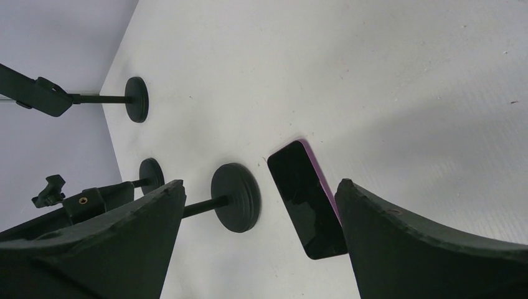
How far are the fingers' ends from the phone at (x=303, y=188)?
19 cm
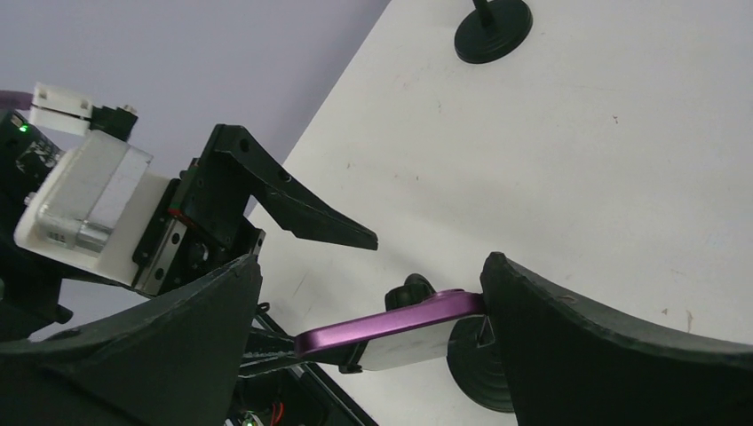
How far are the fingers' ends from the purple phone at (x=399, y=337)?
3 cm
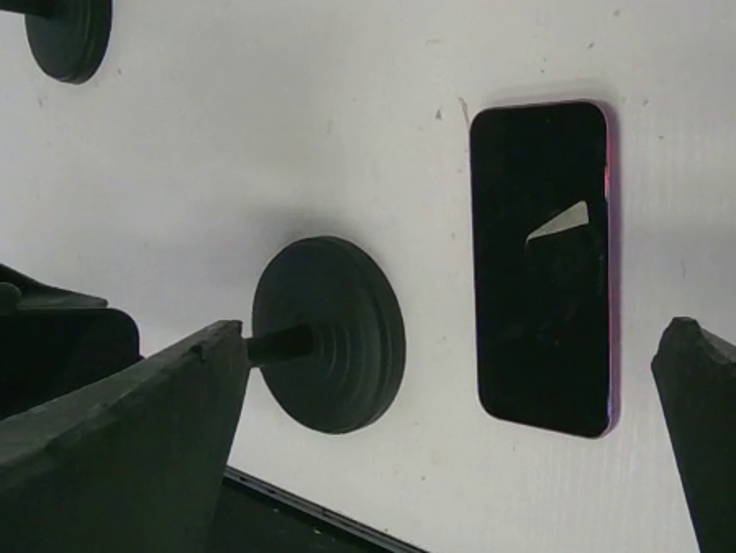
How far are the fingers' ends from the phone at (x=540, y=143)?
17 cm
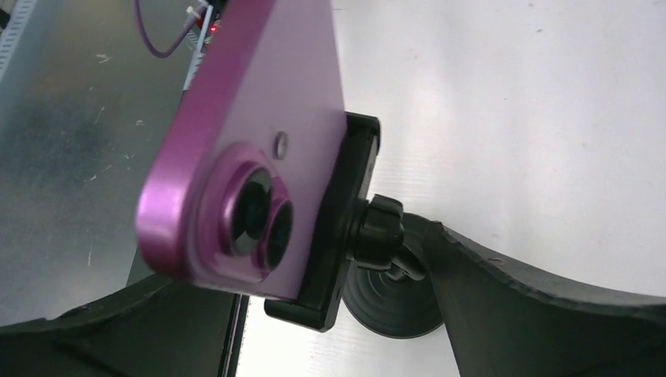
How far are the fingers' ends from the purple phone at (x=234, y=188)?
10 cm
